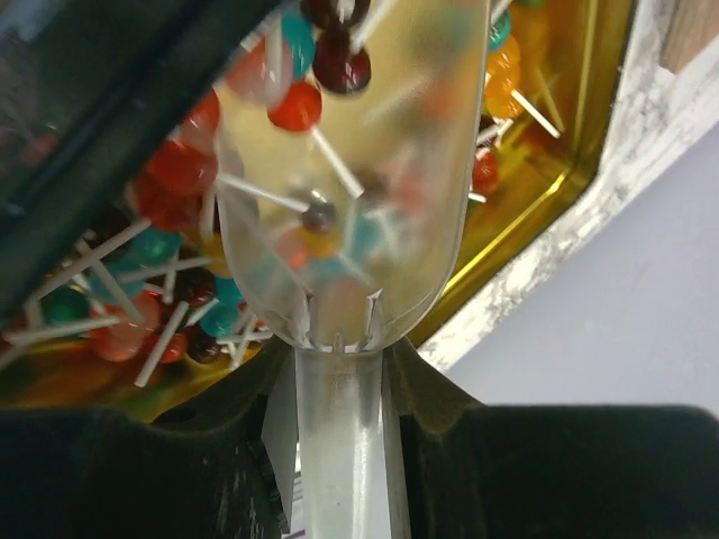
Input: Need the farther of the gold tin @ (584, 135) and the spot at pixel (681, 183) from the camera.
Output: The spot at pixel (681, 183)
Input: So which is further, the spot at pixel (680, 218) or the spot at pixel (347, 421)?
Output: The spot at pixel (680, 218)
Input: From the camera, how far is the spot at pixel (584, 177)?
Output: 7.4 in
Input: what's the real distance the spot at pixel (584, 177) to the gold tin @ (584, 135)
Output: 0.9 in
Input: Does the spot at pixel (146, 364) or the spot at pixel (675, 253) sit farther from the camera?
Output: The spot at pixel (675, 253)
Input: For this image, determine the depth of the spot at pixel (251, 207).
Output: 4.4 in
